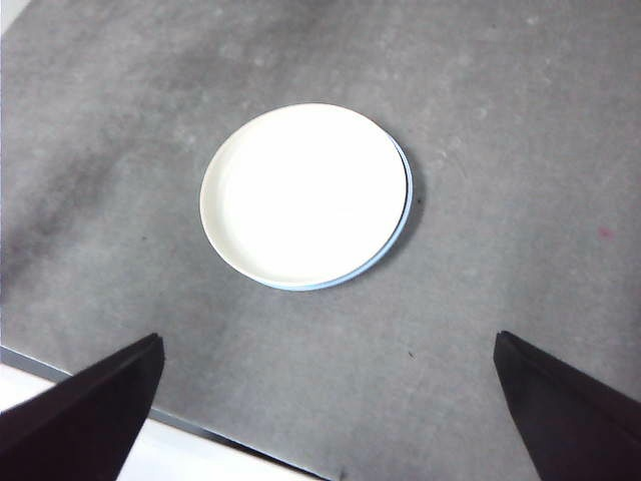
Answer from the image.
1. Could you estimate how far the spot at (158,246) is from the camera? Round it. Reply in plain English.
19 inches from the camera.
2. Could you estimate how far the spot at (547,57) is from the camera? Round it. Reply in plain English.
19 inches from the camera.
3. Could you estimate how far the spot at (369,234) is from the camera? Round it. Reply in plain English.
17 inches from the camera.
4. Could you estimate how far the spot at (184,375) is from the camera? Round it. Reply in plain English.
16 inches from the camera.
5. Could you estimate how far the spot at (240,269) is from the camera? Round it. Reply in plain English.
17 inches from the camera.
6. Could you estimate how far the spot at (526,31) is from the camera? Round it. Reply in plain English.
20 inches from the camera.
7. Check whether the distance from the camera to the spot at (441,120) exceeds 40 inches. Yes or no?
No
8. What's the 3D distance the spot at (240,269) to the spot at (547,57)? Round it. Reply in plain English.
Close to 15 inches.
